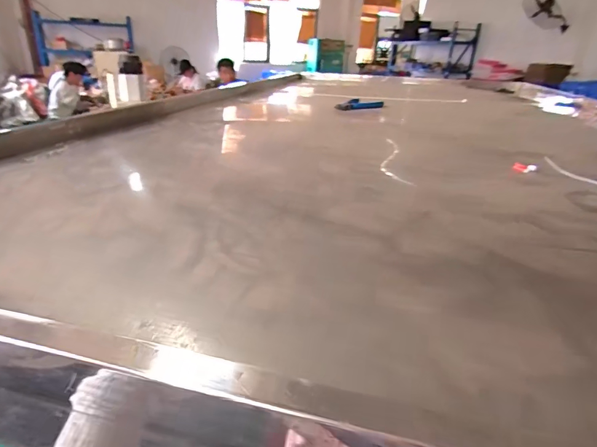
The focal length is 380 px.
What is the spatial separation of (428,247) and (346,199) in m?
0.086

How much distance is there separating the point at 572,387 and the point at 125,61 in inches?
101.39

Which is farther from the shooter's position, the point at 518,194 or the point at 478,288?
the point at 518,194

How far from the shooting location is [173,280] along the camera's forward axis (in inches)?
7.19

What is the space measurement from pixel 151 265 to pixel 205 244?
1.29 inches

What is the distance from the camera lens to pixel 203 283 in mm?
181

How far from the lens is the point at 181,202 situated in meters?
0.270

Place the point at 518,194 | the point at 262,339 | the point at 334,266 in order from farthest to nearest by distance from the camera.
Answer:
1. the point at 518,194
2. the point at 334,266
3. the point at 262,339

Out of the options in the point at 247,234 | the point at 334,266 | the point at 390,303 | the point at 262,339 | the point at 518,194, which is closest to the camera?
the point at 262,339

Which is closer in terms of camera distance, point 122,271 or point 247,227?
point 122,271

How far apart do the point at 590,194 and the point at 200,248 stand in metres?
0.322

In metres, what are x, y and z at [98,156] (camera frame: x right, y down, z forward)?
(-0.199, -0.067, 0.373)

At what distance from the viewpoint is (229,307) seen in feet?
0.546

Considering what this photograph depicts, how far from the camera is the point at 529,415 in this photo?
0.405 feet

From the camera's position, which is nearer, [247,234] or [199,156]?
[247,234]

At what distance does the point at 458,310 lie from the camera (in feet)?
0.565

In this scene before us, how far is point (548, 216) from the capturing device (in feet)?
0.915

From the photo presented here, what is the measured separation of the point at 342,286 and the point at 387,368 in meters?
0.051

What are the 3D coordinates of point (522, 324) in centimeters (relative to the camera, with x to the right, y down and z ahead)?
(9.4, 4.3, 16.6)

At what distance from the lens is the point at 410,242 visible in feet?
0.741

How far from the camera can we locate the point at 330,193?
0.303 metres

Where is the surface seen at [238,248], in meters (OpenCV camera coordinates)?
(-0.034, 0.014, 0.213)

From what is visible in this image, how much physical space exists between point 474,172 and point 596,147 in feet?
0.671
